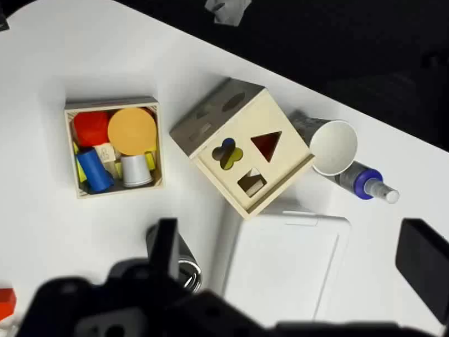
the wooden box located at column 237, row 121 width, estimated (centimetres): 18.9
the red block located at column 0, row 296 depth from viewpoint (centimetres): 65.3
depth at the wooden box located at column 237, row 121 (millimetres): 563
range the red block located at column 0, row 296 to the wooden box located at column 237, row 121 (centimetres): 46.8
